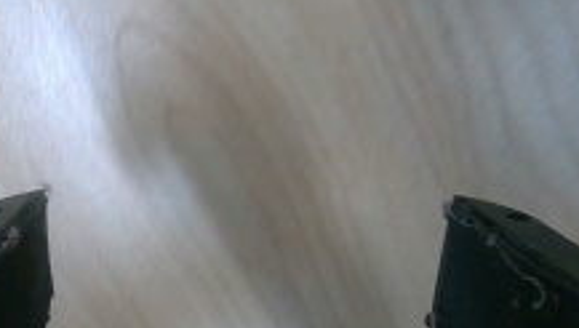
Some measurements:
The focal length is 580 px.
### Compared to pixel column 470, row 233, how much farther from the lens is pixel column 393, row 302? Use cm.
5.4 centimeters.

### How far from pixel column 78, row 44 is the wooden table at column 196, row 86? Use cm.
2.8 centimeters.

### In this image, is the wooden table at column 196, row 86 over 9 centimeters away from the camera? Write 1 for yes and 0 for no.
1

